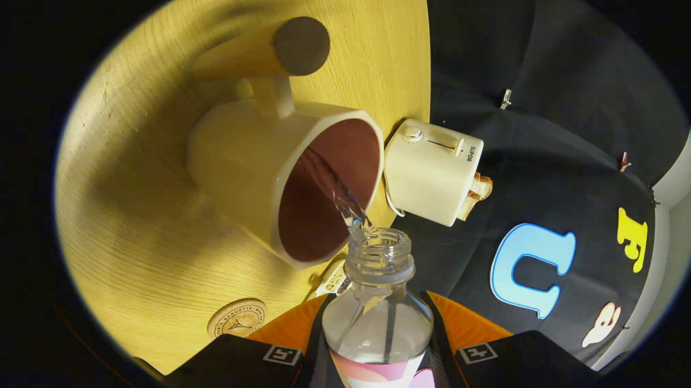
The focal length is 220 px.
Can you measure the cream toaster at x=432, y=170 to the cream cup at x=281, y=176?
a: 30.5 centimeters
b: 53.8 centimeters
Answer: a
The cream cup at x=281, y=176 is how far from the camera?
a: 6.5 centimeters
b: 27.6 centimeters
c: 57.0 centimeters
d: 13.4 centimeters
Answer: a
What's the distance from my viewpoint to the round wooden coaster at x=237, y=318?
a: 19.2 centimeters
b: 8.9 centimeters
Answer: a
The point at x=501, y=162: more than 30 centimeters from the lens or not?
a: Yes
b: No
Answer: a
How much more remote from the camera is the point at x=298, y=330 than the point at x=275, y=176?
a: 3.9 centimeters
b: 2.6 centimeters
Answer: b
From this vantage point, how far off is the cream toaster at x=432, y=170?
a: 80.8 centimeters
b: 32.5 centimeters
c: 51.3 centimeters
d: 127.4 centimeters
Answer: b
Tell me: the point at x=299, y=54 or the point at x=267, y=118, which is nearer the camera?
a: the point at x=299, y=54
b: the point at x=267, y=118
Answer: a
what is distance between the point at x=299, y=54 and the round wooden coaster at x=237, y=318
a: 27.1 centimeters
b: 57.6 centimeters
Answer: a
